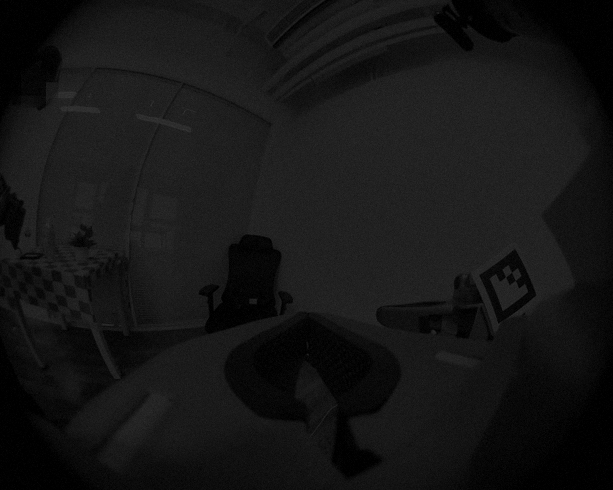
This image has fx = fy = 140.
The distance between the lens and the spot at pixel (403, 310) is six inches.
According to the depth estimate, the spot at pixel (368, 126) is thirty-seven inches from the camera.
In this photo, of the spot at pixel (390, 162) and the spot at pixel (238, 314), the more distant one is the spot at pixel (238, 314).
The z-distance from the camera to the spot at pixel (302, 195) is fifty-three inches.
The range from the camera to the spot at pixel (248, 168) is fifty-five inches.
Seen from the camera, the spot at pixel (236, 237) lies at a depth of fifty-six inches.
